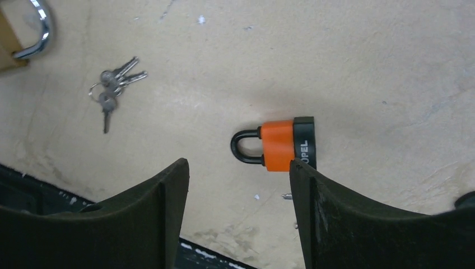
### If you listed the objects in the order a Hebrew reader scans a line, which comes last, the key at (107, 102) or the padlock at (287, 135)?
[1] the key
[2] the padlock
1

### To make the key at (107, 102)'s bounding box enclose the padlock as well, do you extend it on the left or right side?
[1] right
[2] left
1

